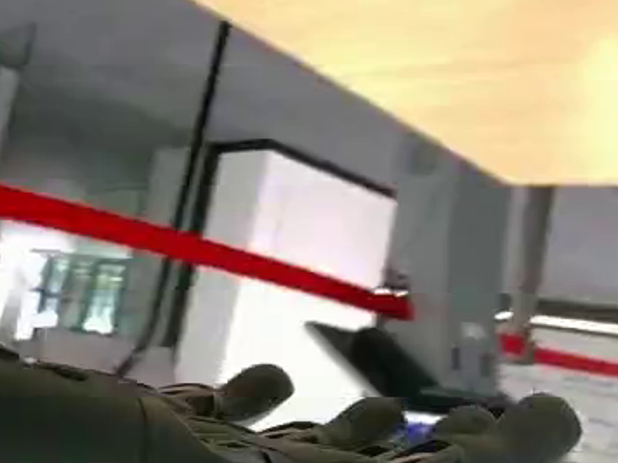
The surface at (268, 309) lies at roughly 4.0 m from the camera.
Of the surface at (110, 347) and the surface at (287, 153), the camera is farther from the surface at (287, 153).
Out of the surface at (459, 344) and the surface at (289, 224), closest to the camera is the surface at (459, 344).
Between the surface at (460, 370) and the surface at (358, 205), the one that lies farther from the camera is the surface at (358, 205).
